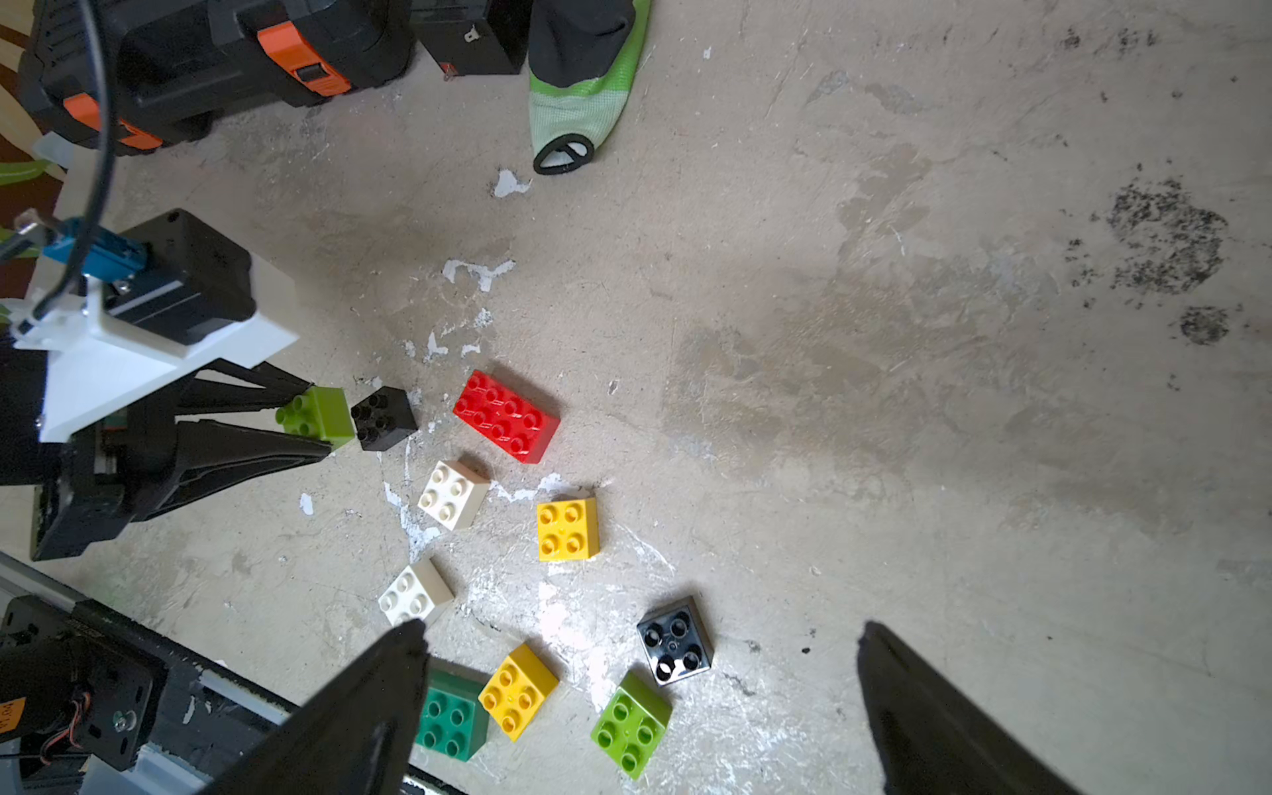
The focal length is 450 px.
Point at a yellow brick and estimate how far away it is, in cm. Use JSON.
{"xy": [514, 693], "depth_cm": 26.1}
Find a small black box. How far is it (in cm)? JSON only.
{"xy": [474, 34], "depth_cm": 31.2}
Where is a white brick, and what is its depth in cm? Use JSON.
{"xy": [457, 489], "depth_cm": 28.7}
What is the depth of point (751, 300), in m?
0.276
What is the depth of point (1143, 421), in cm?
21.8
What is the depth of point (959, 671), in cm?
22.3
